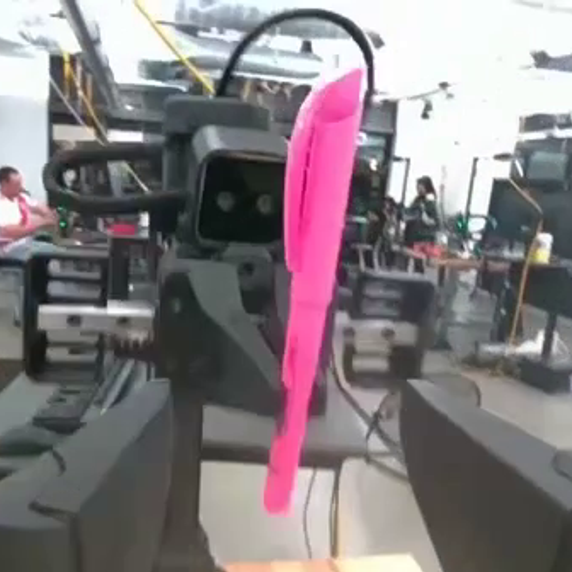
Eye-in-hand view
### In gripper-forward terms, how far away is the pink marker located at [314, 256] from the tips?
5.5 centimetres

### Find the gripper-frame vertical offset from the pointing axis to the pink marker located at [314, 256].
up: 1.5 centimetres

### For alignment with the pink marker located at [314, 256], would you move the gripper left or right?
right

